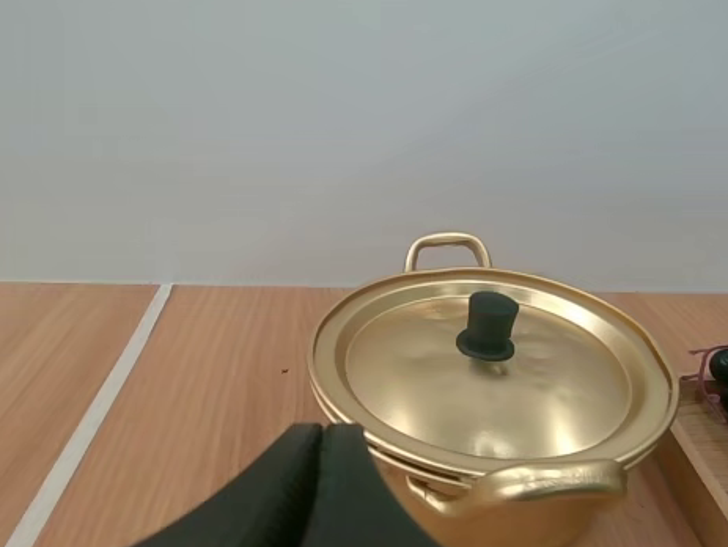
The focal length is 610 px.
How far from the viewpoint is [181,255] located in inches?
19.17

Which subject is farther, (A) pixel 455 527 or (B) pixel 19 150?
(B) pixel 19 150

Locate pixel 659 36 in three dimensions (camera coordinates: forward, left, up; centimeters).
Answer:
(41.0, -20.1, 16.1)

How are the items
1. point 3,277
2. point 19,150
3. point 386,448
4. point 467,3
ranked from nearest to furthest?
point 386,448, point 467,3, point 19,150, point 3,277

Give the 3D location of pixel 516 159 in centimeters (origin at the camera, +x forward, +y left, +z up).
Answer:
(45.1, -11.3, 8.4)

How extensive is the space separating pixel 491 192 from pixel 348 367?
23.2cm

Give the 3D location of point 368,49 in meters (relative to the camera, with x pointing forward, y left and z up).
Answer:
(0.415, -0.004, 0.150)

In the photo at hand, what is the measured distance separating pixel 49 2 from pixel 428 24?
0.243 meters

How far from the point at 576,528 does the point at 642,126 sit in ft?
1.002

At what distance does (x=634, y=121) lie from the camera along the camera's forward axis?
437 millimetres

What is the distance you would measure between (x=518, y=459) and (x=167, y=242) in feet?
1.129

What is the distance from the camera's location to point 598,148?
44.6 centimetres

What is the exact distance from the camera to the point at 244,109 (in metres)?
0.435

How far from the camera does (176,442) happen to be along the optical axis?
1.096ft

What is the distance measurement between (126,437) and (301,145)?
0.229 metres

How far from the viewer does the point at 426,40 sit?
0.412 m

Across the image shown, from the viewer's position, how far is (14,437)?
13.21 inches

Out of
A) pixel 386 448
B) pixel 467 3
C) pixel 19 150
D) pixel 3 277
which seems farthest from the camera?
pixel 3 277

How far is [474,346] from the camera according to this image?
277 millimetres

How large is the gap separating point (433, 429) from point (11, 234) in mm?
391

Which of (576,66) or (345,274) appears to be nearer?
(576,66)

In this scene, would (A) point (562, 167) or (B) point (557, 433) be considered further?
(A) point (562, 167)

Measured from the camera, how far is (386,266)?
49.2 centimetres
